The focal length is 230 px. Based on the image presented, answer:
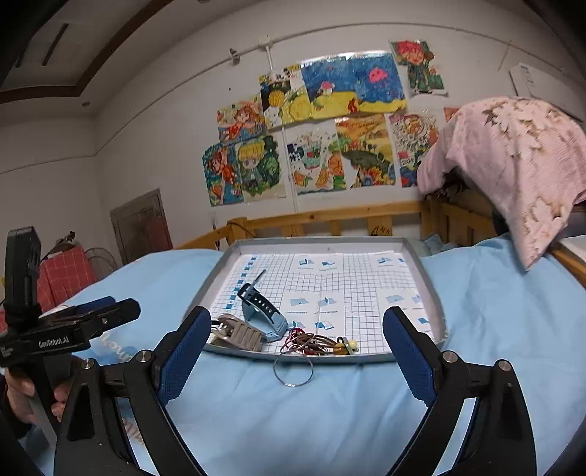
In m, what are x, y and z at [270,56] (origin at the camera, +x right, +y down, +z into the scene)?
(-0.138, -1.088, 0.936)

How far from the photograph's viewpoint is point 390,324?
0.099 metres

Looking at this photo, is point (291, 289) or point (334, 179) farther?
point (334, 179)

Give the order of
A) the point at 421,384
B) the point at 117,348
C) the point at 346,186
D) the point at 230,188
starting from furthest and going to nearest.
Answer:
the point at 230,188
the point at 346,186
the point at 117,348
the point at 421,384

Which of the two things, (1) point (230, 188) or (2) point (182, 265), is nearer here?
(2) point (182, 265)

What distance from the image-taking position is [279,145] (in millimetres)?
1100

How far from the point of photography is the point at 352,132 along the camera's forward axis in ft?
3.213

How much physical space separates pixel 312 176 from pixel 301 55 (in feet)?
2.345

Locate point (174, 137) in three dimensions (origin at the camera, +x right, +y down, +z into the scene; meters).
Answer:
(-0.822, -0.753, 1.260)

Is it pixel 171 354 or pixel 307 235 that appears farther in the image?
pixel 307 235

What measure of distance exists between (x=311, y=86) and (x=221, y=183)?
0.762m

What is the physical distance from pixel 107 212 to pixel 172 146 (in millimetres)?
1255

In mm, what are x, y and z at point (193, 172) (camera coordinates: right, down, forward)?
(-654, -483, 1298)

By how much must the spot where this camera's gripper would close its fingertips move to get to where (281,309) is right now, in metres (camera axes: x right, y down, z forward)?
(-0.021, 0.055, 0.195)

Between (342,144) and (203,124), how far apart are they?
33.88 inches

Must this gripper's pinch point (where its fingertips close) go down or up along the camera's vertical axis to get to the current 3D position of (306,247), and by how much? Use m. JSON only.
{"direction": "up", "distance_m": 0.036}

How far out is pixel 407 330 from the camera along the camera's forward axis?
3.28 inches

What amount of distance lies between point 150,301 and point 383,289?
1.296 feet

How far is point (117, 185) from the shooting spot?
1.584 m

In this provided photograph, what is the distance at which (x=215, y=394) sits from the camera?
0.209 metres

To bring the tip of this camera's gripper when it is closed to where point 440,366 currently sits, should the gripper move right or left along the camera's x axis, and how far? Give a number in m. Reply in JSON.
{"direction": "right", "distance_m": 0.051}

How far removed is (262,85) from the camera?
1011 mm

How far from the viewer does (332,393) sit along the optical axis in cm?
19.6

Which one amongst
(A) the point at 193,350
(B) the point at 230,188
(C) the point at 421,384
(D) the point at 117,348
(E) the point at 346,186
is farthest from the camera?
(B) the point at 230,188

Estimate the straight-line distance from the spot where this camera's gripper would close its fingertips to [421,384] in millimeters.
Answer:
83

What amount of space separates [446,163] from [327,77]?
2.543 feet

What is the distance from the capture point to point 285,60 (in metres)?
0.929
